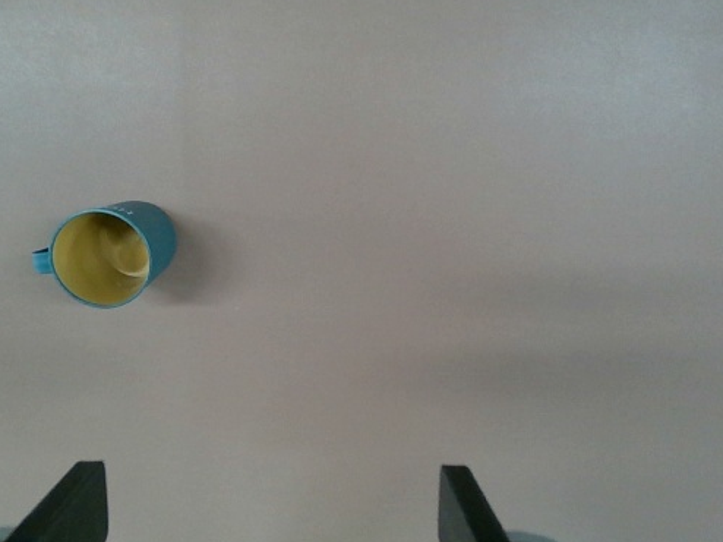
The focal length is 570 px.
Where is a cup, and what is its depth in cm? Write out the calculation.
Position in the image: (106, 252)
Opposite edges: (68, 292), (155, 205)
Apparent size = √((155 − 68)² + (292 − 205)²) = 123 px
Physical size ≈ 11.2 cm
Distance from the camera = focal length × physical size / apparent size = 570 × 11.2 / 123 = 51.9 cm
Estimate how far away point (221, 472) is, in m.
0.60
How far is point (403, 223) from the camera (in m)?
0.54
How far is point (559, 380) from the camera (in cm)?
57.5
